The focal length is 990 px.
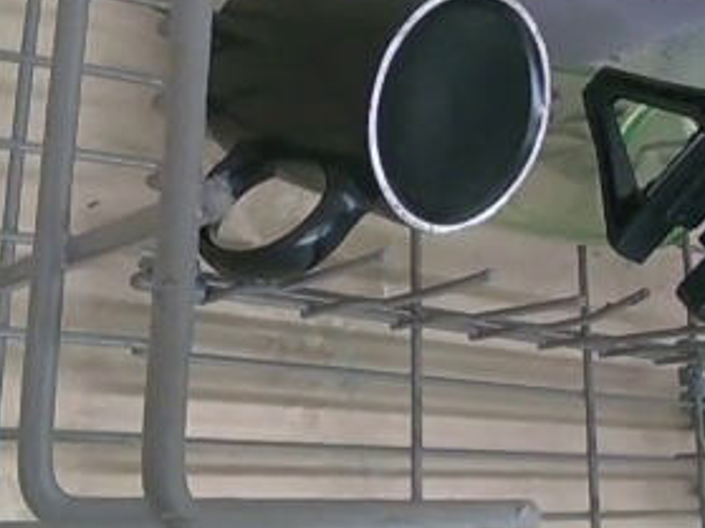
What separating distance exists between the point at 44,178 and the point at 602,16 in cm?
33.9

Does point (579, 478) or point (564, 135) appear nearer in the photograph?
point (564, 135)

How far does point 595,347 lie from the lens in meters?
0.508

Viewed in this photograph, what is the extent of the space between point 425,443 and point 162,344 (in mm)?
344

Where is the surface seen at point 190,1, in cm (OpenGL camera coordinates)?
(-2.0, 3.3, -12.1)

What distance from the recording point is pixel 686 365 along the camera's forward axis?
1.767ft

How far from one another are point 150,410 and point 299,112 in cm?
21.5

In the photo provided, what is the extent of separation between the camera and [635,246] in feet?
1.104

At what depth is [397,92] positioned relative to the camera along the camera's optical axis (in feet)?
0.974

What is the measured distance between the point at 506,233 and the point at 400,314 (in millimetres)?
92

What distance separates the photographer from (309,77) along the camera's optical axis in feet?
1.013

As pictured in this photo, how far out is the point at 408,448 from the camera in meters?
0.435

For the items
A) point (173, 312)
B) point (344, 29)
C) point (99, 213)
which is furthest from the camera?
point (99, 213)

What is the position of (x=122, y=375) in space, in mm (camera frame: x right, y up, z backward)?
(-82, -40, -358)

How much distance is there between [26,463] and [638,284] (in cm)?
47.6

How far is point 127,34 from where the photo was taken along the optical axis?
1.260 feet

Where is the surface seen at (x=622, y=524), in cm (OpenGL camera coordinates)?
(14.2, -13.6, -51.7)

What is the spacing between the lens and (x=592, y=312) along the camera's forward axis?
0.530 m

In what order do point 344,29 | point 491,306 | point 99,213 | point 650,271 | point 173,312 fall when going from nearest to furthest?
point 173,312, point 344,29, point 99,213, point 491,306, point 650,271

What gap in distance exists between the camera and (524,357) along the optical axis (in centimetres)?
49.1

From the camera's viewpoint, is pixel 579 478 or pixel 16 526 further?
pixel 579 478

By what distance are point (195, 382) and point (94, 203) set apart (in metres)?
0.077

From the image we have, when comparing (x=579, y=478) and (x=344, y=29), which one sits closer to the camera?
(x=344, y=29)
